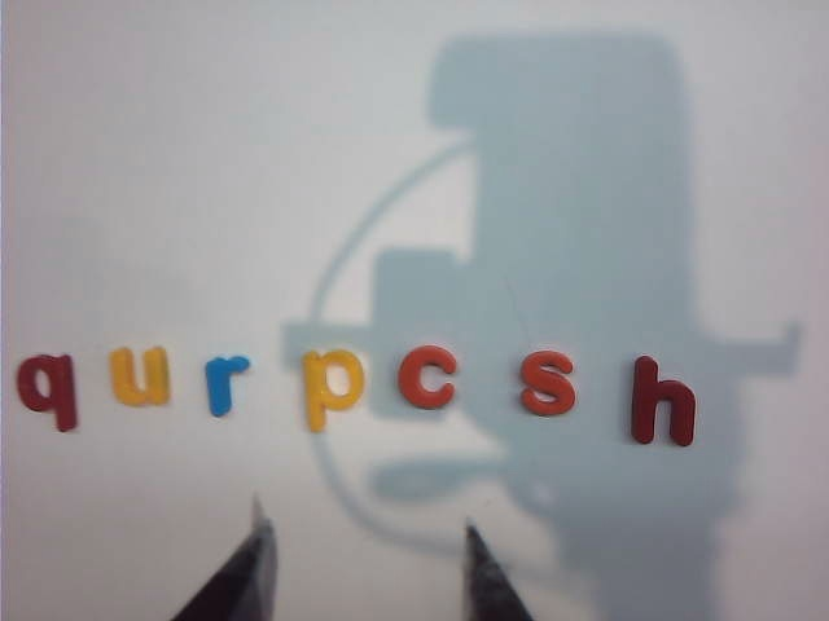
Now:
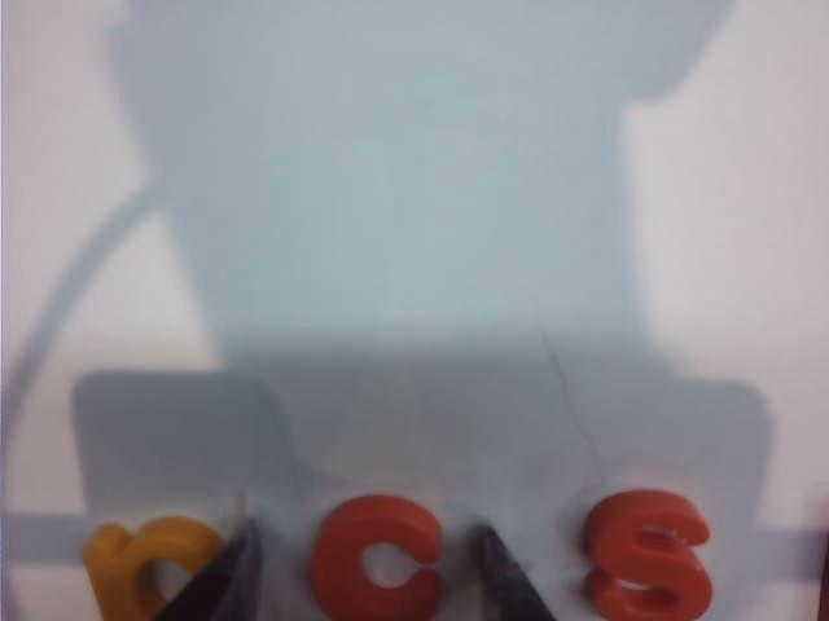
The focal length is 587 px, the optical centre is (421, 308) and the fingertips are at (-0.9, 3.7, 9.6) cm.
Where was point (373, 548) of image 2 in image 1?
[426, 368]
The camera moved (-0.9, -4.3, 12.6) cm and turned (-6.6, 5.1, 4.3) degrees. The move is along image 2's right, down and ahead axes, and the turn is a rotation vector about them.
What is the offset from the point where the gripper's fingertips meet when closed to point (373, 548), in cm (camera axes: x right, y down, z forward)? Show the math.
In image 1: (426, 368)
Lens distortion: small
With the camera's turn undone = (426, 368) rotated by (6.6, -5.1, -4.3) degrees = (376, 302)
Disparity in y = 302 - 548 = -246 px
Pixels from centre = 302 - 308 = -6 px
Depth = (focal length · move down - pixels from centre · move ahead) / disparity = (587 · (-4.3) - (-6) · 12.6) / (-246) = (-2524.1 - (-75.6)) / (-246) = -2448.5 / (-246) = 10.0 cm
Right of the camera = (x - centre x) · depth / focal length = (373 - 421) · 10.0 / 587 = -0.8 cm
Down from the camera = (y - centre y) · depth / focal length = (548 - 308) · 10.0 / 587 = 4.1 cm
Offset = (right, down, depth) - fingertips = (-0.8, 4.1, 10.0) - (-0.9, 3.7, 9.6) = (0.1, 0.4, 0.4) cm
Between the fingers? yes
